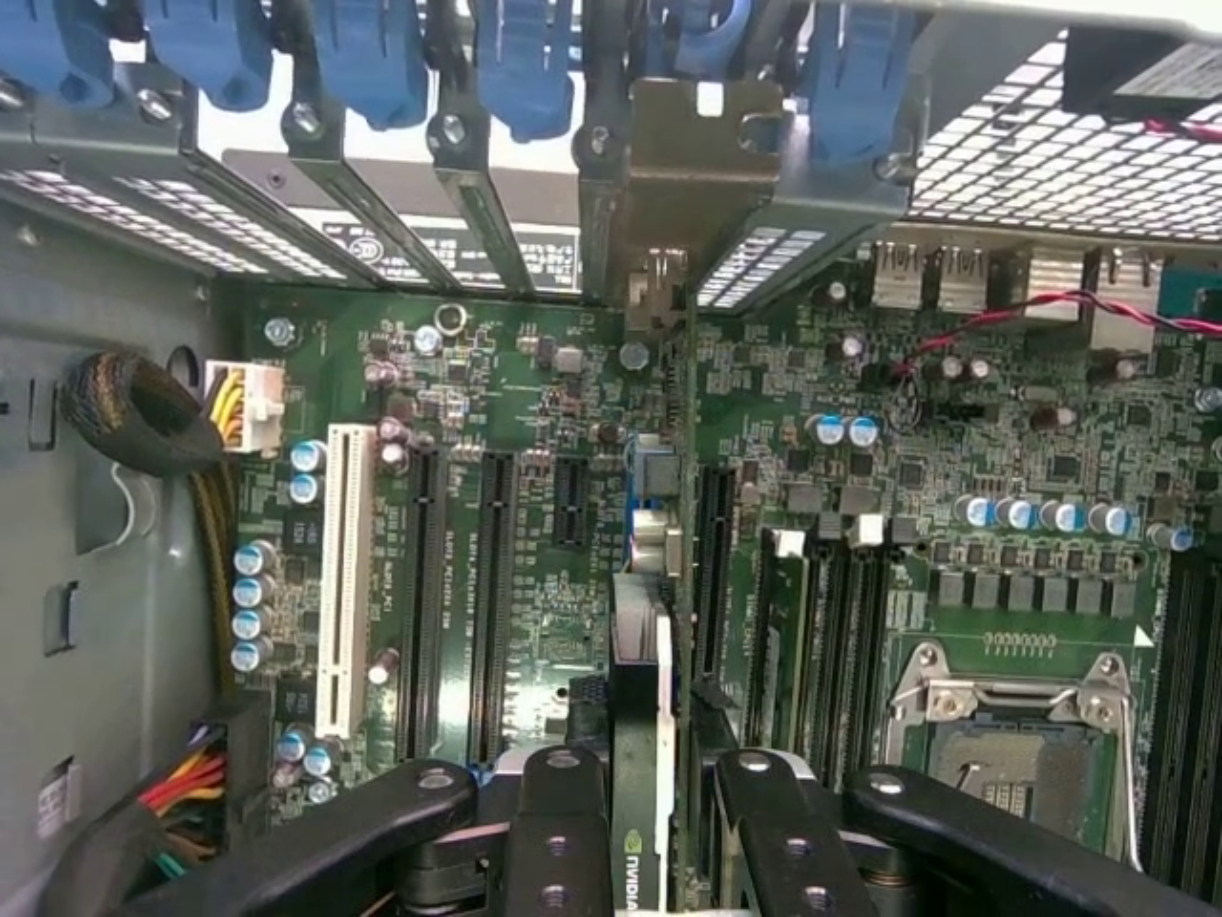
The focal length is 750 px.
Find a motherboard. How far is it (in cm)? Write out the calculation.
Pixel: (913, 539)
Endpoints: (241, 525), (1170, 565)
Apparent span = sqrt((1170 - 241)**2 + (565 - 525)**2) = 930 px
Physical span ~ 27.2 cm
Distance from the camera = focal length * physical span / apparent span = 750 * 27.2 / 930 = 21.9 cm
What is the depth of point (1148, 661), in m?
0.223
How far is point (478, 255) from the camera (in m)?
0.165
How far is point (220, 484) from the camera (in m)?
0.203
